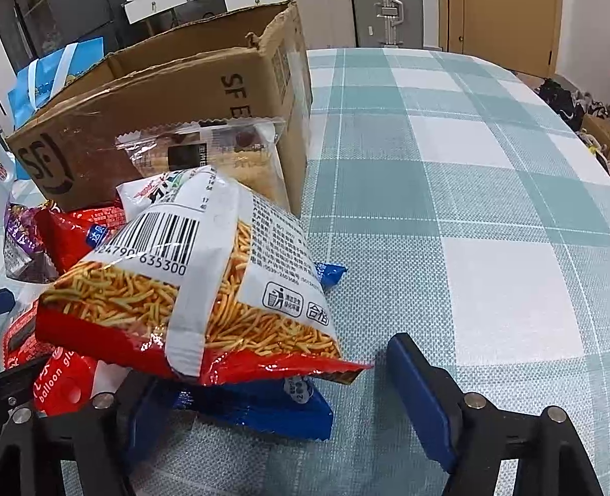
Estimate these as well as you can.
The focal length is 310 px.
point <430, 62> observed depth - 39.1 cm
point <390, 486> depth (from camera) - 9.2 cm
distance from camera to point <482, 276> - 14.9 cm
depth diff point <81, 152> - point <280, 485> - 5.3 cm
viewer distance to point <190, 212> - 8.2 cm
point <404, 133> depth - 24.9 cm
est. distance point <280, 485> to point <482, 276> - 14.1 cm
